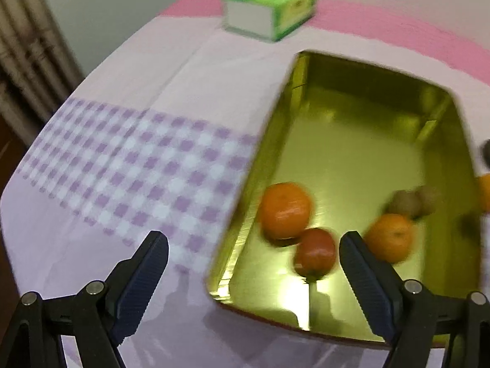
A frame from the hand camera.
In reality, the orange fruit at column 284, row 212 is 3.5 centimeters wide.
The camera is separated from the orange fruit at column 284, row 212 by 16.4 centimeters.
